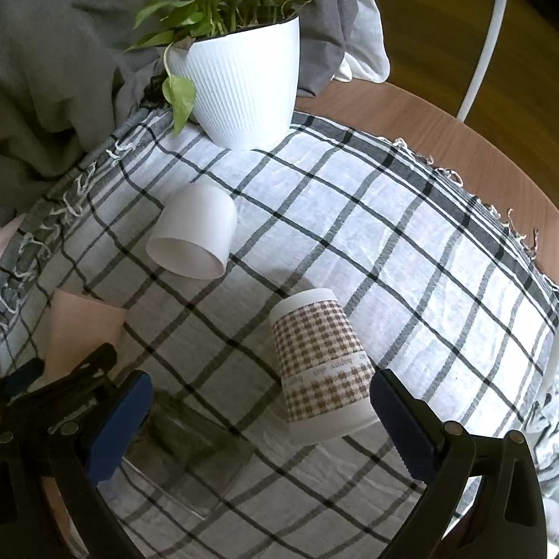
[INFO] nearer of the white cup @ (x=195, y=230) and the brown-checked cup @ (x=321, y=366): the brown-checked cup
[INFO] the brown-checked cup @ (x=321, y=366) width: 5.8 centimeters
